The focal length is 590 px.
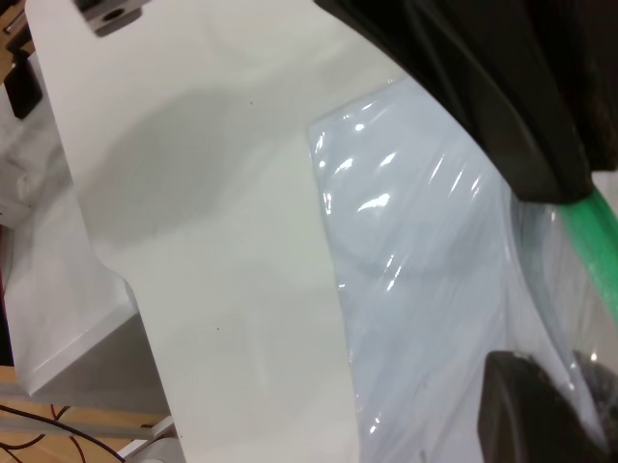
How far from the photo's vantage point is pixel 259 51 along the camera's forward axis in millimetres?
457

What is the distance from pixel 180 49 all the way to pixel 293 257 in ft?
0.79

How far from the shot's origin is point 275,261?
386 mm

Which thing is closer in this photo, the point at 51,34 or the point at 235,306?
the point at 235,306

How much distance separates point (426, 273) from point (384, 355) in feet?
0.17

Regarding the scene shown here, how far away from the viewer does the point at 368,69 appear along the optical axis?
15.55 inches

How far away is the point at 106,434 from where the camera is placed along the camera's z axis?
1.20 meters

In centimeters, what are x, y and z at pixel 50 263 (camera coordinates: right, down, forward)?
(-44.9, 4.9, 105.1)

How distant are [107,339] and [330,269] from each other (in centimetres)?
67.5

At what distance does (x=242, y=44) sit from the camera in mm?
470

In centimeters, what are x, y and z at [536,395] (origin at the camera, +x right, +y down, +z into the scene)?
(4.1, 2.8, 10.4)

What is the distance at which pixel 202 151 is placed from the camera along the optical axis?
0.46 m

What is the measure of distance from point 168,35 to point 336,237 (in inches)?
11.02

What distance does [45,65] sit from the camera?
625 mm

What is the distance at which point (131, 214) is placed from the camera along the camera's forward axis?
1.561ft

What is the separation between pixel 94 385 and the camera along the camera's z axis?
1.03 m

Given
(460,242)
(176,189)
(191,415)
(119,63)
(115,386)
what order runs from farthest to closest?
(115,386)
(119,63)
(176,189)
(191,415)
(460,242)

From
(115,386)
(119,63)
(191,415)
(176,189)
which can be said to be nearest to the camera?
(191,415)

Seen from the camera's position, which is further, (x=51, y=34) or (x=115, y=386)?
(x=115, y=386)

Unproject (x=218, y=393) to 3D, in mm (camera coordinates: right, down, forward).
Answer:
(-54, 101, 378)

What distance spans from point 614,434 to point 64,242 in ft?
3.48

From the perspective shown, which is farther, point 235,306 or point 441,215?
point 235,306

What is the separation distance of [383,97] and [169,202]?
185 millimetres
